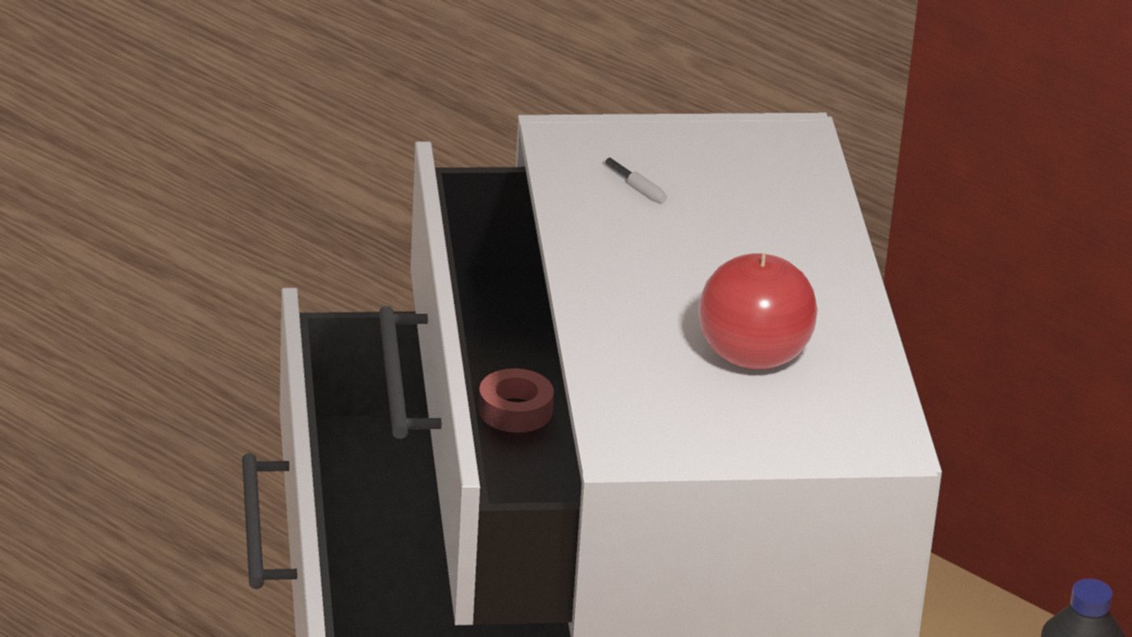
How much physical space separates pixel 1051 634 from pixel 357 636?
1.758 feet

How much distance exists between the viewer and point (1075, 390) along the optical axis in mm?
3470

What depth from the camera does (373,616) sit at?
2.820m

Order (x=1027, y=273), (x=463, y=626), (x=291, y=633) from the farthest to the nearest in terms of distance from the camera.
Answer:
(x=291, y=633) > (x=1027, y=273) > (x=463, y=626)

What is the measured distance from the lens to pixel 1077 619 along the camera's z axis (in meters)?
2.886

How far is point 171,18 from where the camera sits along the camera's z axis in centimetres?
534.9

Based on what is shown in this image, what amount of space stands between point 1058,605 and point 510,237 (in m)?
0.893

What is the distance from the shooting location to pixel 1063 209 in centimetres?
338.9

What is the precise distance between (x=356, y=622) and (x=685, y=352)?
348mm

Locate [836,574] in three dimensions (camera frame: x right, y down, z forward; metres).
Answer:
(0.186, 0.176, 2.596)

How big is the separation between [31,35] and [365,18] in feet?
1.551

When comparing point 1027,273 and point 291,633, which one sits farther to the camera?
point 291,633

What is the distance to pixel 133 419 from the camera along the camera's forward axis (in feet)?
14.926

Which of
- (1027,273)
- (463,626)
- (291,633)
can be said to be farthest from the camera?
(291,633)

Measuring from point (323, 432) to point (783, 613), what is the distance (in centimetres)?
53.6

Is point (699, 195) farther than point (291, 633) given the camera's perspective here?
No

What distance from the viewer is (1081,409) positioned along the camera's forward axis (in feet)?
11.401

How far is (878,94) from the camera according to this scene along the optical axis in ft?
17.327

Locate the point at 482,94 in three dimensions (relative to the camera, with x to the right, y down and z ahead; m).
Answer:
(-0.116, -0.309, 5.221)

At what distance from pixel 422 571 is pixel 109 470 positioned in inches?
65.11

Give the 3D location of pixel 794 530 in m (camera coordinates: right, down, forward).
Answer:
(0.155, 0.144, 2.570)

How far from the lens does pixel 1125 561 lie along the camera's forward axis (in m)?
3.519

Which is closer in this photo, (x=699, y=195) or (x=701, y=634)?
(x=701, y=634)
